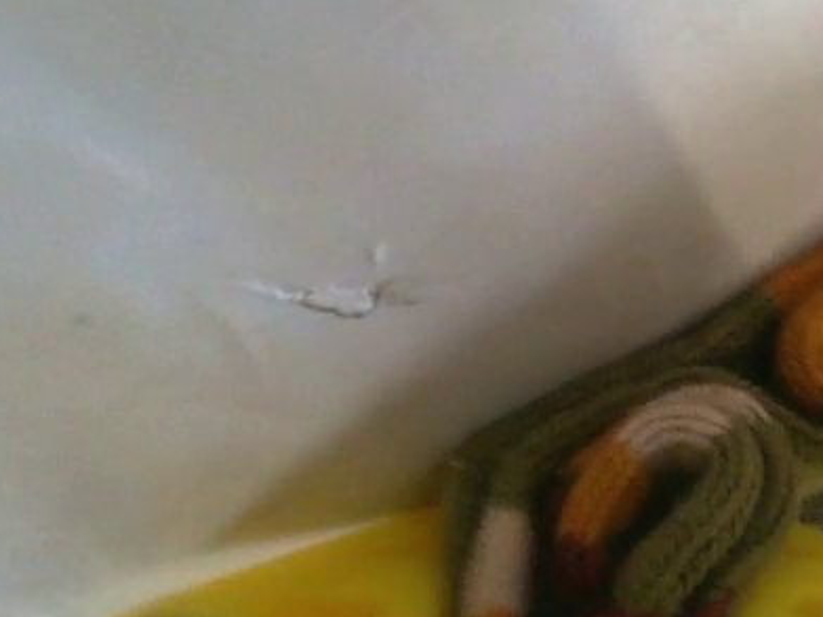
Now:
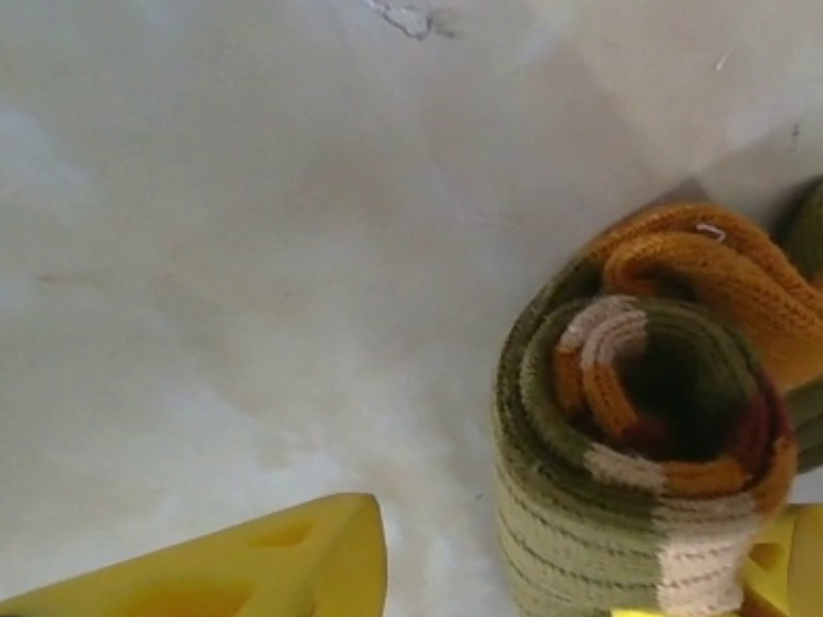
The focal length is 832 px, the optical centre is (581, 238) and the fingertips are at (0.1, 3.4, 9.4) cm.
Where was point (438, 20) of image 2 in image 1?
[391, 290]
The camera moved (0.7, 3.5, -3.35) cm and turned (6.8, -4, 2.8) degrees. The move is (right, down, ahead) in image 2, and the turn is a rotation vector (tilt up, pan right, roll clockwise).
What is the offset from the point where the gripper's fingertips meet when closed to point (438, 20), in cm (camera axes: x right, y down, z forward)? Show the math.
In image 1: (391, 290)
Lens distortion: small
Without the rotation = (391, 290) rotated by (-6.8, 4, -2.8) degrees = (454, 397)
Disparity in y = 397 - 20 = 377 px
Pixels from centre = 397 - 238 = 159 px
Depth = (focal length * move down - pixels from centre * move ahead) / disparity = (832 * 3.5 - 159 * (-3.35)) / 377 = (2912 - (-532.65)) / 377 = 3444.65 / 377 = 9.1 cm
Right of the camera = (x - centre x) * depth / focal length = (438 - 581) * 9.1 / 832 = -1.6 cm
Down from the camera = (y - centre y) * depth / focal length = (20 - 238) * 9.1 / 832 = -2.4 cm
From the fingertips = (right, down, depth) - fingertips = (-1.6, -2.4, 9.1) - (0.1, 3.4, 9.4) = (-1.7, -5.8, -0.3) cm
Would the fingertips close on that exact spot? no
